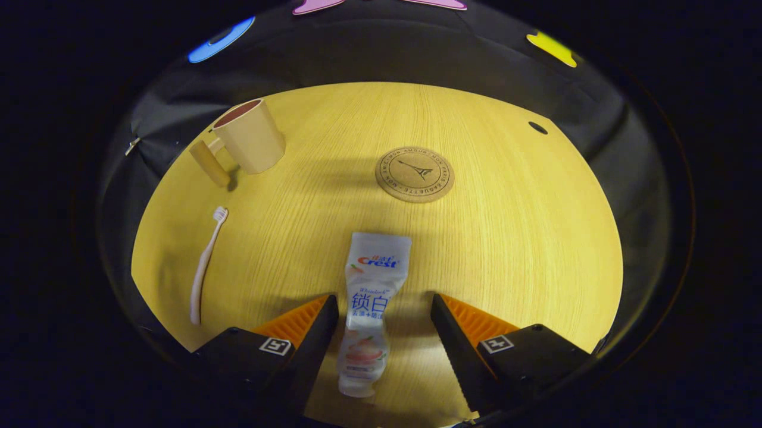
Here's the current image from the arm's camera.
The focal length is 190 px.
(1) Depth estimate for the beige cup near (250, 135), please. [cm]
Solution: Approximately 16.7 centimeters
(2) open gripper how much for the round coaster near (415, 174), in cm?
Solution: Approximately 9.0 centimeters
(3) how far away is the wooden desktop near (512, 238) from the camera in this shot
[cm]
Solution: Approximately 17.2 centimeters
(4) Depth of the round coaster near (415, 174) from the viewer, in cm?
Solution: Approximately 21.3 centimeters
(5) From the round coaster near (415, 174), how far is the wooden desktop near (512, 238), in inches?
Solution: Approximately 5.4 inches
